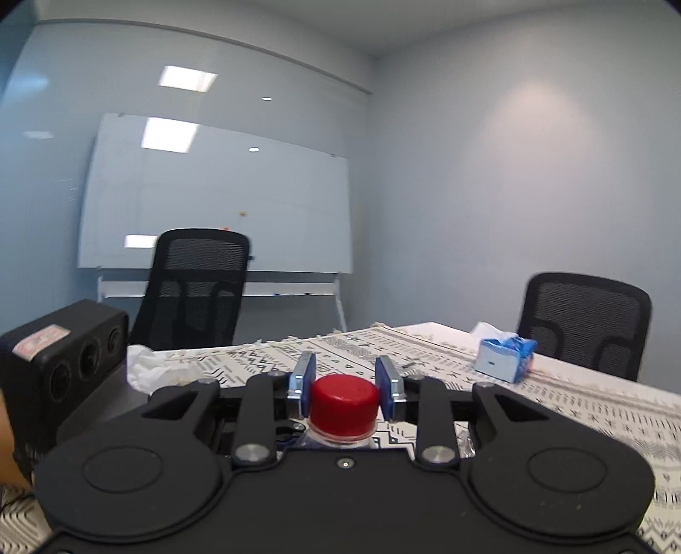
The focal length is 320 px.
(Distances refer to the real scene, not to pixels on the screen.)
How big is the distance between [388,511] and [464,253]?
187.4 centimetres

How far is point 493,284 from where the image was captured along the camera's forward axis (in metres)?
1.621

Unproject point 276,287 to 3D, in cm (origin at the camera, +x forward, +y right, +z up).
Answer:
(195.1, -43.1, 0.2)

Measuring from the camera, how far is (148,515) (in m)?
0.034

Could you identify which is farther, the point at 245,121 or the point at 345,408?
the point at 245,121

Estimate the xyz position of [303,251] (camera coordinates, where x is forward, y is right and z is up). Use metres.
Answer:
(2.058, -0.277, 0.236)

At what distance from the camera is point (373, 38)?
210.9 centimetres

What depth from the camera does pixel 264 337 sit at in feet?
6.504

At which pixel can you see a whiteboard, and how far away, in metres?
(213, 200), 1.685 metres

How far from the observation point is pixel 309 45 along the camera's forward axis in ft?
6.673

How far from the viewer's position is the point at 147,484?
40mm

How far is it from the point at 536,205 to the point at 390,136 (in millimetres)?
1279

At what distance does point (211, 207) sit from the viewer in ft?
5.512

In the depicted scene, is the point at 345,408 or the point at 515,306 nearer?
the point at 345,408

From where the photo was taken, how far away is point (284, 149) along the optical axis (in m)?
1.980

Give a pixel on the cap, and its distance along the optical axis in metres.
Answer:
(345, 405), 0.106 metres

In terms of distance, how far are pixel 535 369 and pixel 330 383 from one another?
730mm

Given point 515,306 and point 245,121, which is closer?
point 515,306

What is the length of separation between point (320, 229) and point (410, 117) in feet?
3.564
